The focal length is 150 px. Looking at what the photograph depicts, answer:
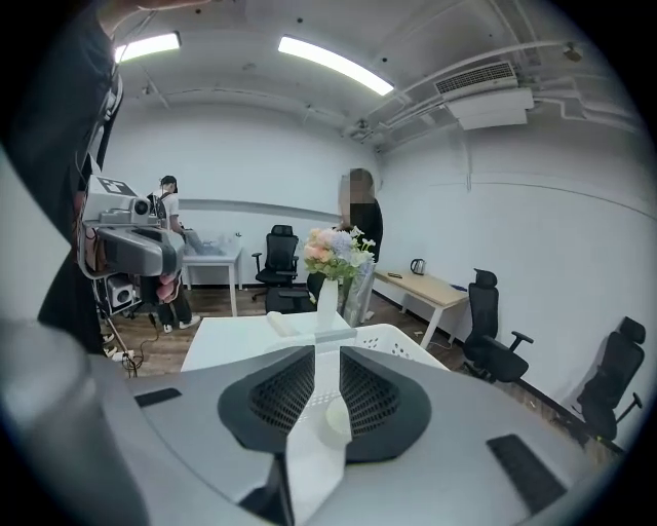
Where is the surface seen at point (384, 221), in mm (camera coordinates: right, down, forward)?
(1191, -978, 2940)

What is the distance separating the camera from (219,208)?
206.7cm

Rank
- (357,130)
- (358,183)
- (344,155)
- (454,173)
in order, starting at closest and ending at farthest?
(358,183) < (454,173) < (357,130) < (344,155)

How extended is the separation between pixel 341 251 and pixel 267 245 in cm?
217.3

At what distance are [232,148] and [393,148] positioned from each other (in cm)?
292.7

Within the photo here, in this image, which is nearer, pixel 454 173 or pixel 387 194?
pixel 454 173

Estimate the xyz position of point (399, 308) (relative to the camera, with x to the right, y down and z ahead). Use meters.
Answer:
(1.356, 0.707, 2.625)

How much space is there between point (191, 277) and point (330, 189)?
2835 mm

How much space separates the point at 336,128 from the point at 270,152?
1324mm

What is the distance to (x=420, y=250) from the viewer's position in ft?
7.43

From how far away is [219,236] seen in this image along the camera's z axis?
5.062ft

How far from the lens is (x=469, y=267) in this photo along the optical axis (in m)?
1.59

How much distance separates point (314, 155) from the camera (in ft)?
7.62

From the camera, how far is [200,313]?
1.64 meters

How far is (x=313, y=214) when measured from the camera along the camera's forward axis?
269.4 centimetres

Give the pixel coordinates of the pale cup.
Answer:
(334, 421)

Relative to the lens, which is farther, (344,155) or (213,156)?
(344,155)

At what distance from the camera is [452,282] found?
180.2cm
